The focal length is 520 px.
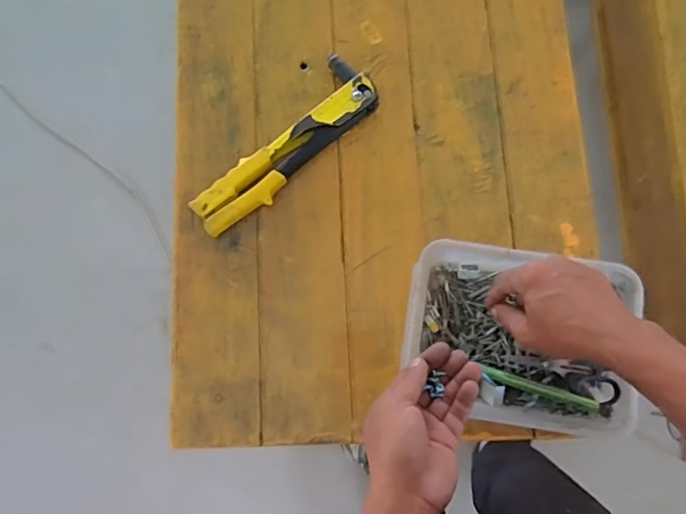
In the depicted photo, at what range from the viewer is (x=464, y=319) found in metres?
0.556

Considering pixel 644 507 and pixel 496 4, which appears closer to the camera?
pixel 496 4

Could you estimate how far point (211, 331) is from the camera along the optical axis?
0.566 metres

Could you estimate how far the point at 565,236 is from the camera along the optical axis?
0.577 m

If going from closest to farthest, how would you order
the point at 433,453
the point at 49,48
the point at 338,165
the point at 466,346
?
1. the point at 433,453
2. the point at 466,346
3. the point at 338,165
4. the point at 49,48

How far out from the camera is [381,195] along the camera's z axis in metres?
0.594

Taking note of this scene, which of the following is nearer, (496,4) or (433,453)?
(433,453)

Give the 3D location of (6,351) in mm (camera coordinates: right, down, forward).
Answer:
(-1006, 284, 1538)

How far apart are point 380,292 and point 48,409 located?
1.485m

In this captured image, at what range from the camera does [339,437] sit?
1.777 feet

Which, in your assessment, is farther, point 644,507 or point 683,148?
point 644,507

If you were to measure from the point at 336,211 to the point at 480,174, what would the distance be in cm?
17.4

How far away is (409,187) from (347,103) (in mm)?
118

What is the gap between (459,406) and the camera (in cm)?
46.4

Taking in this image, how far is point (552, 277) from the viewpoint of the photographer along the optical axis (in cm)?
44.8

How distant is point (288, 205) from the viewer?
1.926 feet

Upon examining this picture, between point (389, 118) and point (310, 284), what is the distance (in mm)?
217

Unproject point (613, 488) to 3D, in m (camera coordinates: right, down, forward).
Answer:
(0.546, 0.468, 1.040)

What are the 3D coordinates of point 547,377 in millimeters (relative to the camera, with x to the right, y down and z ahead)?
(203, 119, 512)

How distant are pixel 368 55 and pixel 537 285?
34.6 centimetres

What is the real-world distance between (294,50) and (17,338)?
1.409 meters

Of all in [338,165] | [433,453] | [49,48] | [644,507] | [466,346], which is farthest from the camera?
[49,48]

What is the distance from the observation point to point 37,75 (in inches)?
53.70
